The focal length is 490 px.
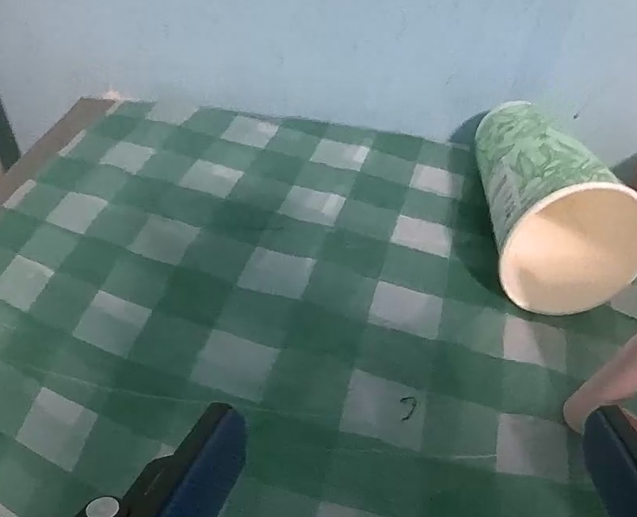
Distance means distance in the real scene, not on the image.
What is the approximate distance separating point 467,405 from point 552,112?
9.29 inches

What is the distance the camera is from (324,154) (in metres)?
0.331

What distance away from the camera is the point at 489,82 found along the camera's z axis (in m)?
0.316

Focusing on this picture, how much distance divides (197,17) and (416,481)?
33.4 cm

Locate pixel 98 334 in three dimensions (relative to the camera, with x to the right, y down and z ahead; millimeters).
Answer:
(-109, 35, 220)

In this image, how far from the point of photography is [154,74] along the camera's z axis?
1.205 ft

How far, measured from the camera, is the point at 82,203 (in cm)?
28.4

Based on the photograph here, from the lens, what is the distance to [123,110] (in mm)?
360

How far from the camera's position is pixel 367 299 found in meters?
0.245

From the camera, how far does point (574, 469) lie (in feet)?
0.592

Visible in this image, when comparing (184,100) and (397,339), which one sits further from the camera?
(184,100)

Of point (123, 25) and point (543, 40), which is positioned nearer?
point (543, 40)

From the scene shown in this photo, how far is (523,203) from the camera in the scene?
21.3 cm

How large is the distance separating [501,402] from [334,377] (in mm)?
78

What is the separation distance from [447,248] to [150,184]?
18.9 cm

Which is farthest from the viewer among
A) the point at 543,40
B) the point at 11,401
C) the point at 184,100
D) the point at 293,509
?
the point at 184,100

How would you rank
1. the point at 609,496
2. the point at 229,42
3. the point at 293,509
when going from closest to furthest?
the point at 609,496 < the point at 293,509 < the point at 229,42

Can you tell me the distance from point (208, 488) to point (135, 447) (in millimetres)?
114

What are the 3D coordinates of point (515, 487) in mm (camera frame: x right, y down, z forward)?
(79, 97, 176)

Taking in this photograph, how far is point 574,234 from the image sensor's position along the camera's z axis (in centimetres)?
25.5

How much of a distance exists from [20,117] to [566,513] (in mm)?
554

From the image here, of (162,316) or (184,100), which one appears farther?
(184,100)

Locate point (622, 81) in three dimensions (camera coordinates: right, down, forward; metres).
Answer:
(0.213, -0.132, 0.285)
